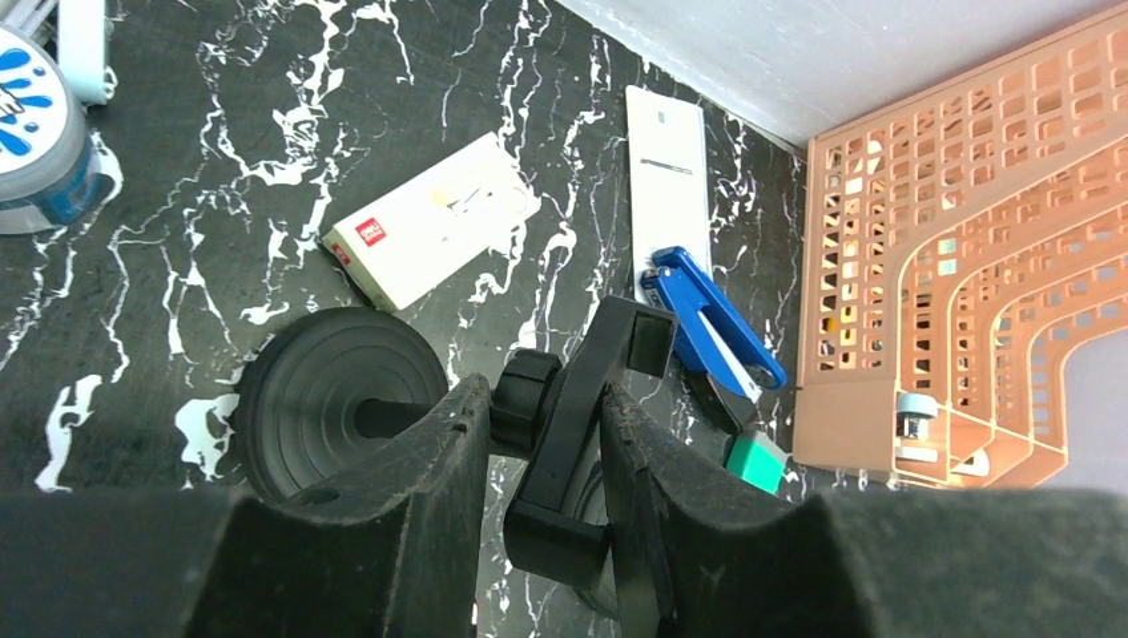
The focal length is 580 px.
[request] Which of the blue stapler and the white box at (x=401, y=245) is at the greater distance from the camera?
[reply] The blue stapler
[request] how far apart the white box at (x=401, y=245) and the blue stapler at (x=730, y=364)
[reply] 26.5 centimetres
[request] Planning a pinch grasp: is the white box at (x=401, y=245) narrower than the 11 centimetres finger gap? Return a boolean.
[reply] True
